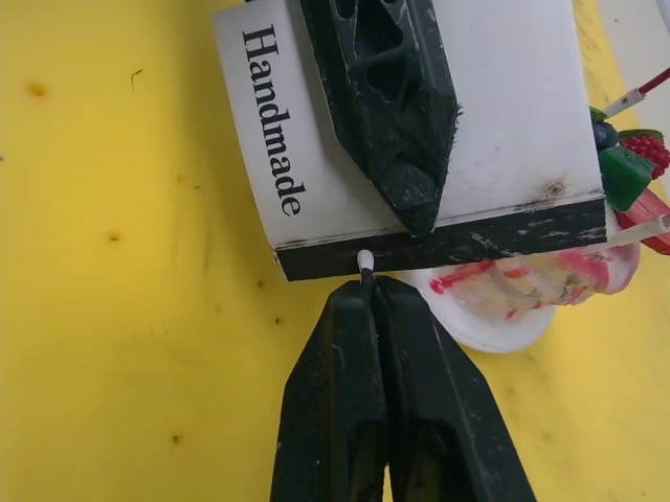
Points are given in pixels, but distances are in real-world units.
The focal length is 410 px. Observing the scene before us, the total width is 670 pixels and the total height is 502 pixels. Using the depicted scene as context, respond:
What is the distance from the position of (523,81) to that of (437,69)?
2.1cm

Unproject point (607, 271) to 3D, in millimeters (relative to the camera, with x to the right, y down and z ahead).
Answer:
(99, 8, 146)

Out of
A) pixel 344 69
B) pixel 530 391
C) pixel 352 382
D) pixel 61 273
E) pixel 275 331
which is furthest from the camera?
pixel 530 391

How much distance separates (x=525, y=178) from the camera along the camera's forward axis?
0.311 ft

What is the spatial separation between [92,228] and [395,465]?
11.7cm

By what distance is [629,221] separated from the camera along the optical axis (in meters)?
0.140

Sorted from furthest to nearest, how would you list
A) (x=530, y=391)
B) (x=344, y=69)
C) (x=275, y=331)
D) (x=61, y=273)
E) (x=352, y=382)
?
(x=530, y=391) > (x=275, y=331) > (x=61, y=273) > (x=344, y=69) > (x=352, y=382)

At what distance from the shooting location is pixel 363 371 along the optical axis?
66 millimetres

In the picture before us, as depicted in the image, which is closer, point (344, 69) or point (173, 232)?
point (344, 69)

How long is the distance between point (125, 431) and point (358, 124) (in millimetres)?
109

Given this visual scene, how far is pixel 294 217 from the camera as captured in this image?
0.109m

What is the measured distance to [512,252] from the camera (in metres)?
0.102

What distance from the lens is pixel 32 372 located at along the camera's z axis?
11.3 cm

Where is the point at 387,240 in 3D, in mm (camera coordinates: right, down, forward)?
(14, -2, 106)

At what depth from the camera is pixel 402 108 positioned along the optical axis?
0.089m

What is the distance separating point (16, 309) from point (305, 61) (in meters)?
0.106

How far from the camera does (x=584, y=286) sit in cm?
14.8

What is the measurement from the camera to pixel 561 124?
0.092 m

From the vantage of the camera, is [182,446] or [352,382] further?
[182,446]

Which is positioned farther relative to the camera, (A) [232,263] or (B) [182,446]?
(A) [232,263]

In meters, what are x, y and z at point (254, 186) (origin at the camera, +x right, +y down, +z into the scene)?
(-0.021, -0.016, 0.109)

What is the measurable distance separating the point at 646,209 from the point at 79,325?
0.190 m

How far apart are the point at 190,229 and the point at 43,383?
0.206 ft
